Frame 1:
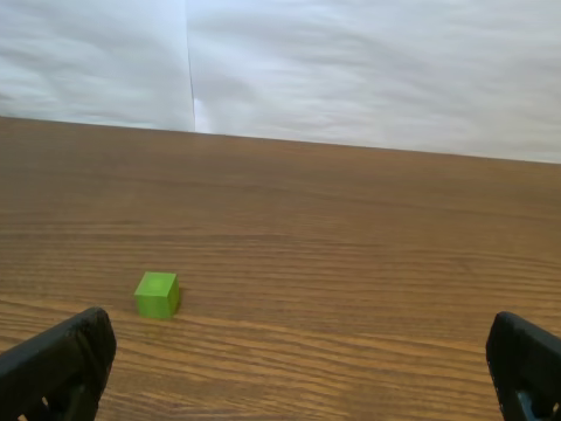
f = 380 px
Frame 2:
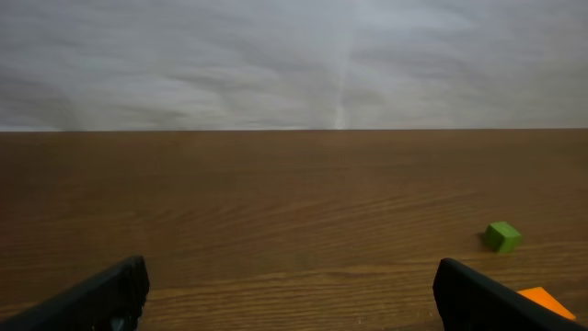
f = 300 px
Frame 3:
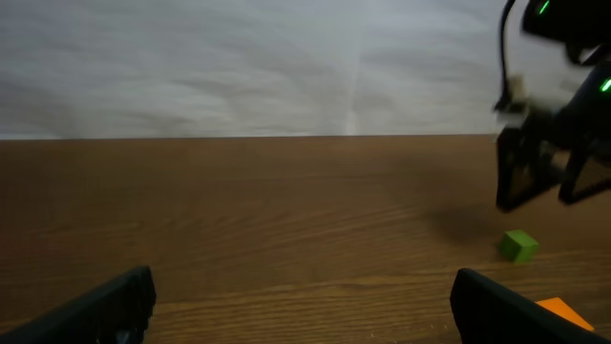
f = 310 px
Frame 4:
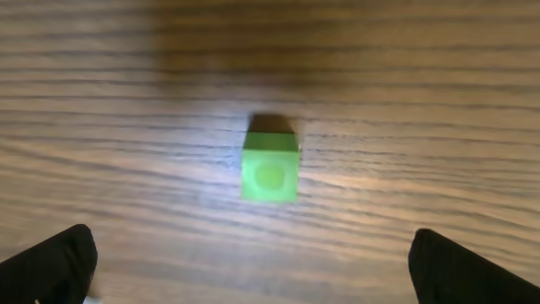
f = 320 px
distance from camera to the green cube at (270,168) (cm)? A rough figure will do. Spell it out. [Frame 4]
fifteen centimetres
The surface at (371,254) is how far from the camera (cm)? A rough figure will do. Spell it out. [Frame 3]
thirty-seven centimetres
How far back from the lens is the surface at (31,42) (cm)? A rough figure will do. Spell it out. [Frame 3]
forty-nine centimetres
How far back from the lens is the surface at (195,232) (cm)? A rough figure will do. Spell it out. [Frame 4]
nineteen centimetres
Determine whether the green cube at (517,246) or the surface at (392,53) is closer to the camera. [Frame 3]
the green cube at (517,246)
